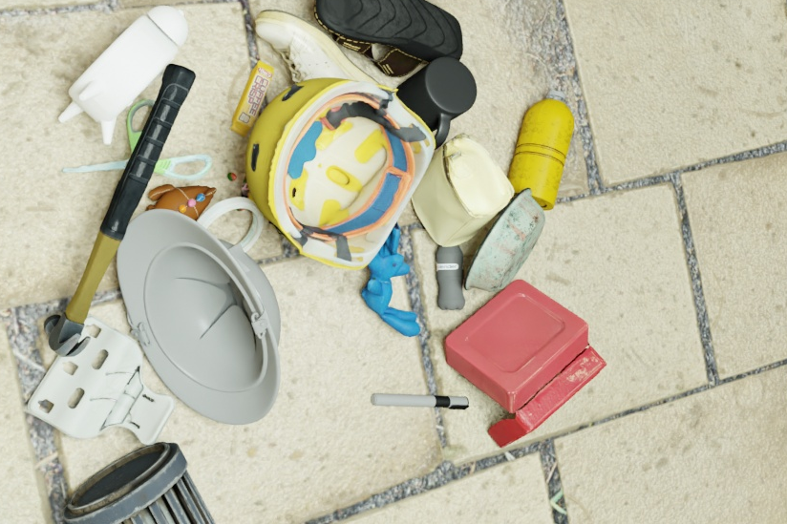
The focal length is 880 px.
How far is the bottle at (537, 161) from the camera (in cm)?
122.8
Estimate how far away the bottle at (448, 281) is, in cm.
116.9
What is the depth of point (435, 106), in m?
1.103
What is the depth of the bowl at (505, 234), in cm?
114.3
